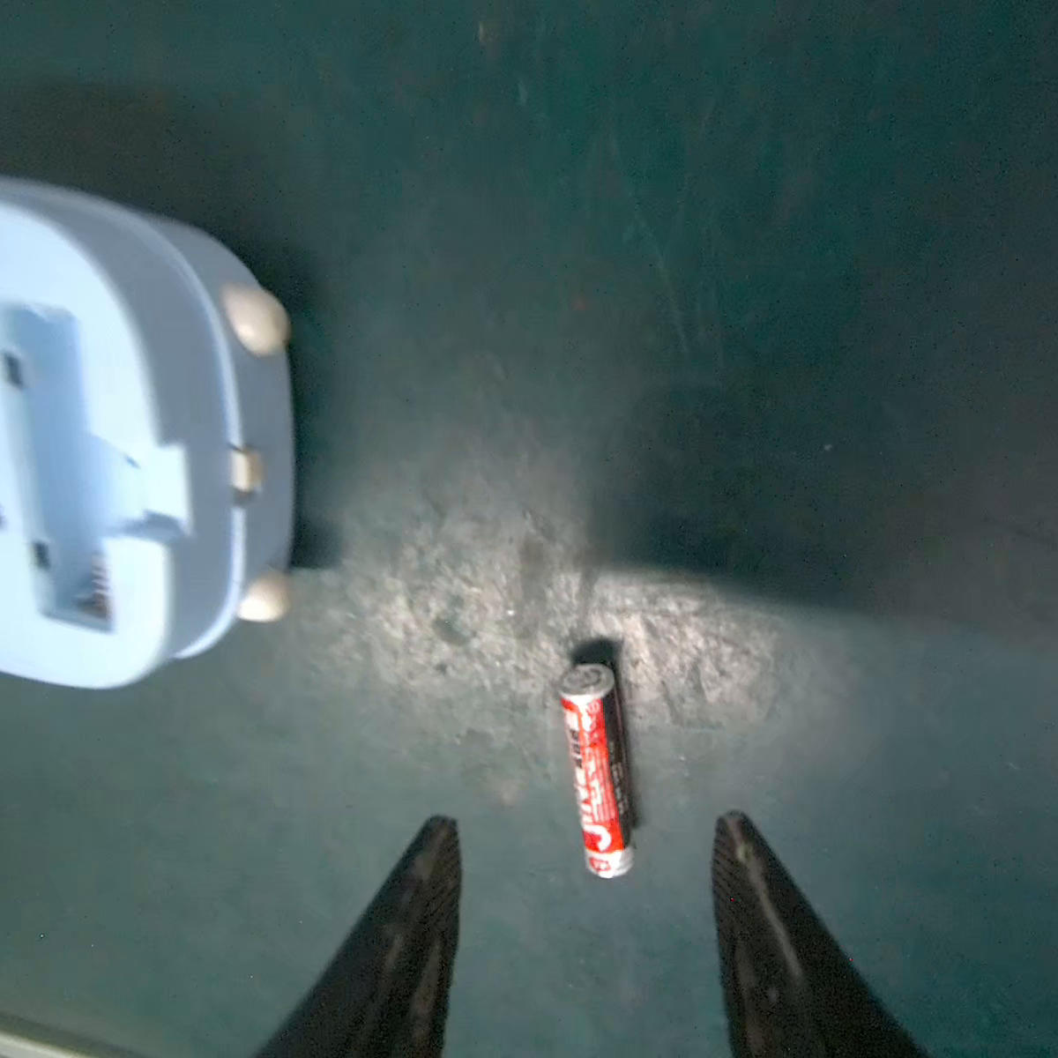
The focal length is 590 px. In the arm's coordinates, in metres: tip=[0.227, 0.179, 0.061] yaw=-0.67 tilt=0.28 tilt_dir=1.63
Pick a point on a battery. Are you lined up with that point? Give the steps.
Battery: at (594, 771)
Spot straight below the gripper: (609, 698)
Error right in the picture ≈ -0.002 m
Error up in the picture ≈ -0.017 m
Picture right, in the arm's axes = (cos(yaw), sin(yaw)) = (cos(-0.67), sin(-0.67)) = (0.784, -0.621)
Picture up, in the arm's axes = (-sin(yaw), cos(yaw)) = (0.621, 0.784)
Move = error right × picture right + error up × picture up = -0.002 × (0.784, -0.621) + (-0.017) × (0.621, 0.784) = (-0.012, -0.012) m
New position = tip + move = (0.227, 0.179) + (-0.012, -0.012) = (0.215, 0.167) m
Distance to move = √((-0.012)² + (-0.012)²) = 0.017 m
Lined up (within 0.02 m)? 0.017 < 0.02, so yes
